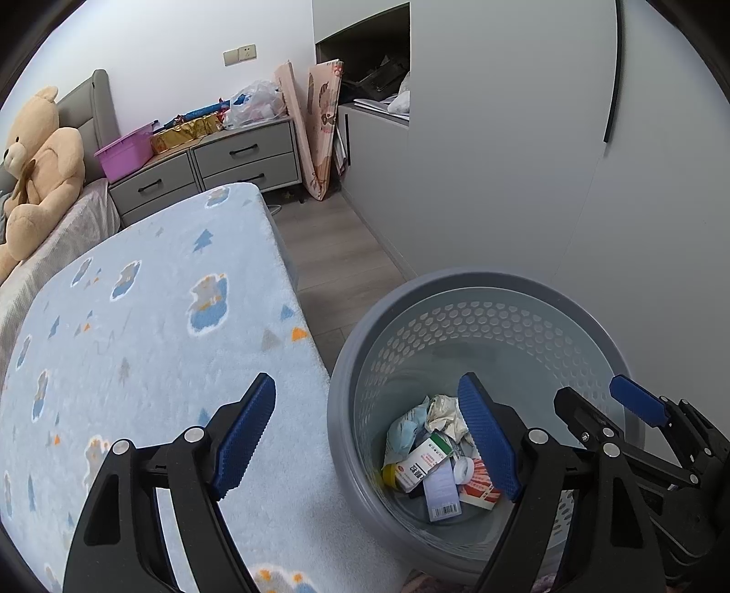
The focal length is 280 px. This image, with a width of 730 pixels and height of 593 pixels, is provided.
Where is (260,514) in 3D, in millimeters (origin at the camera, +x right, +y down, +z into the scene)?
(-70, 134, 140)

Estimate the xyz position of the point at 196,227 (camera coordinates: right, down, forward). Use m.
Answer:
(-0.273, -0.135, 0.378)

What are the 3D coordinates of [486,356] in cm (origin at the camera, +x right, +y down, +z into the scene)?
(14.5, 5.4, 31.6)

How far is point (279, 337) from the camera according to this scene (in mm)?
236

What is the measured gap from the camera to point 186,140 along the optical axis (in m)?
0.96

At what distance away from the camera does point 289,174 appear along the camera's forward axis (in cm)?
117.5

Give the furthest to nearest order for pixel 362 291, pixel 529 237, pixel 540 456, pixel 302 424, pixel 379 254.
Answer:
pixel 379 254, pixel 362 291, pixel 529 237, pixel 302 424, pixel 540 456

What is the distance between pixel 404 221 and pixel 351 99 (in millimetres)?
712

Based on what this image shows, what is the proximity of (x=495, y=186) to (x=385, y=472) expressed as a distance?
48.2 centimetres

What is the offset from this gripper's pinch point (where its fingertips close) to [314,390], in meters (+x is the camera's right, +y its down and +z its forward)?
(-0.039, 0.025, 0.073)

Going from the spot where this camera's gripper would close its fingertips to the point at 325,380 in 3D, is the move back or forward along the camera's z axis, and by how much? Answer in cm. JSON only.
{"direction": "forward", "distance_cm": 8.0}

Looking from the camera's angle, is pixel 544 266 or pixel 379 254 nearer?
pixel 544 266

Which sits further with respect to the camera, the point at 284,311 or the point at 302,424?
the point at 284,311

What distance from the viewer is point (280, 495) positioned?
0.15 metres

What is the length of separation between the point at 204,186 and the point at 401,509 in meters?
1.34

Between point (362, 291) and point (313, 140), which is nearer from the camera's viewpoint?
point (362, 291)

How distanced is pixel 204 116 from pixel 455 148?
4.004 ft

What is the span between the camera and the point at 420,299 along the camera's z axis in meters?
0.24

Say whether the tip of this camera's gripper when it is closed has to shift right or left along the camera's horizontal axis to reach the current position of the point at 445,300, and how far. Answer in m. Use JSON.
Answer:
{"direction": "right", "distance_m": 0.075}

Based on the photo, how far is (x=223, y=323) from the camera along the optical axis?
0.25 m

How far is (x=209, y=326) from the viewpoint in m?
0.25

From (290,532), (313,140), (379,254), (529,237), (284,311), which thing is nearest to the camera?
(290,532)

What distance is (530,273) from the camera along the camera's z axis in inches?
16.42

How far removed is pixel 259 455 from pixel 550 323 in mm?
288

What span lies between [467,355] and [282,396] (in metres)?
0.22

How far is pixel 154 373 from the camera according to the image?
0.684 ft

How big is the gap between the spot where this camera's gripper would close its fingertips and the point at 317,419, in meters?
0.08
